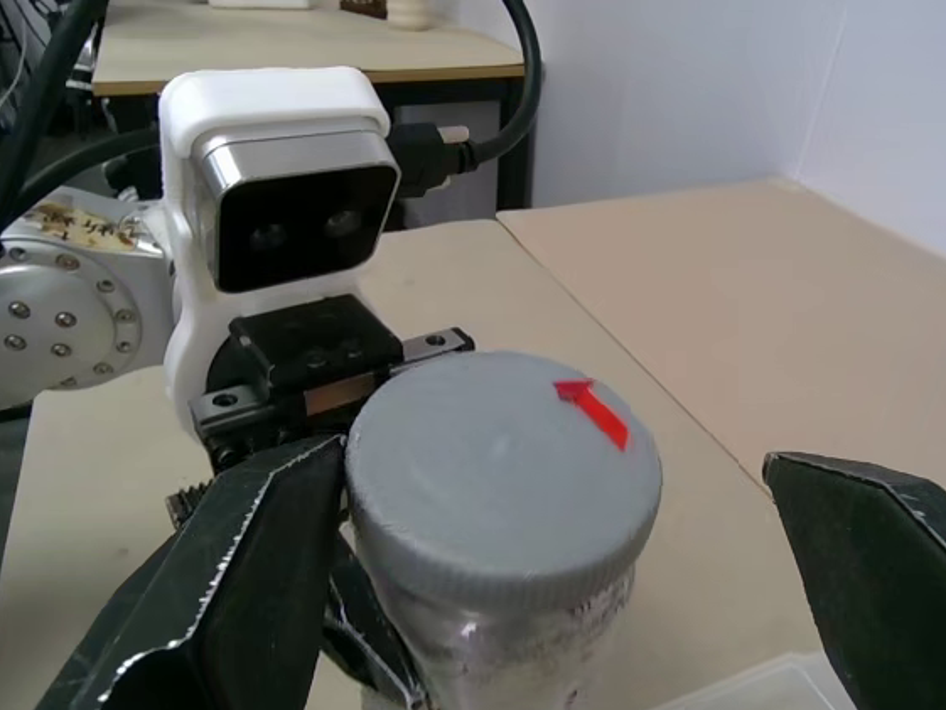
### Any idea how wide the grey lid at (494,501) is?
Close to 1.8 inches.

